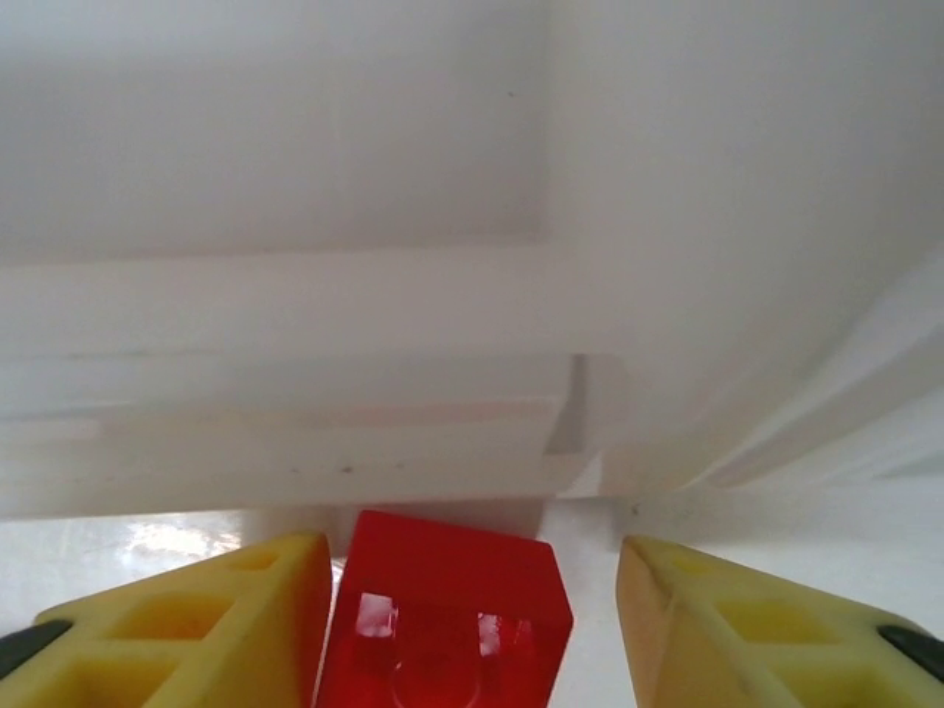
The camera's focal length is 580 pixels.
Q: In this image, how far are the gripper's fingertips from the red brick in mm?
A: 15 mm.
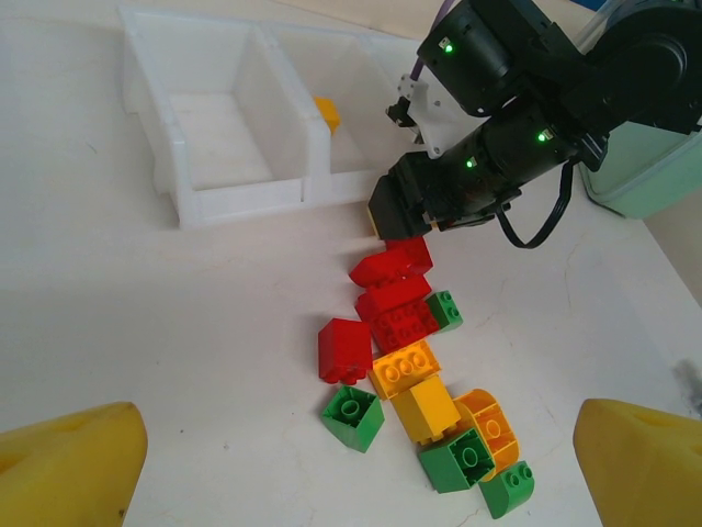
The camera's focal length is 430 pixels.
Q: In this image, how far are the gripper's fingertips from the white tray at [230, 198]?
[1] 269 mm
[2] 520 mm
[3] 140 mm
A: [1] 269 mm
